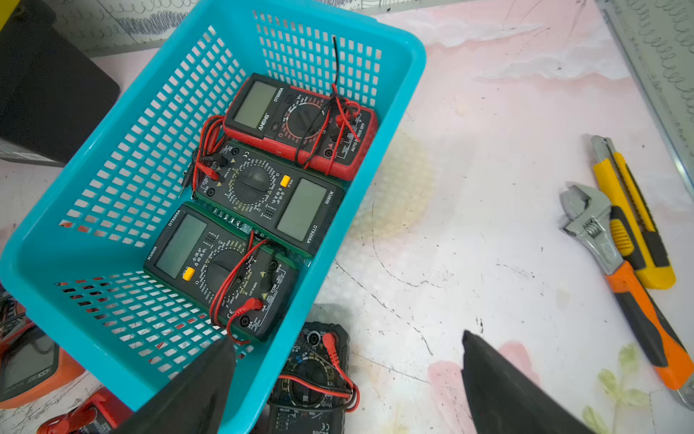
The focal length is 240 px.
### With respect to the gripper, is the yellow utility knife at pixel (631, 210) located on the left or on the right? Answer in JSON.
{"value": "right"}

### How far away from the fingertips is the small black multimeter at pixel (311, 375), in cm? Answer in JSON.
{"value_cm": 16}

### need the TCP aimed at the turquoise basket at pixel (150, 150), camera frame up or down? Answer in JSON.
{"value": "up"}

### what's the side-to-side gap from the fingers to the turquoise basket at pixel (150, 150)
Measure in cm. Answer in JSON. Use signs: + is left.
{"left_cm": 22}

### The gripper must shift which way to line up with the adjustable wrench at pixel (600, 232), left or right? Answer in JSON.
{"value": "right"}

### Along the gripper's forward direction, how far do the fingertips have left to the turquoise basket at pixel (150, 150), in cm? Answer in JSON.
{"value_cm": 21}

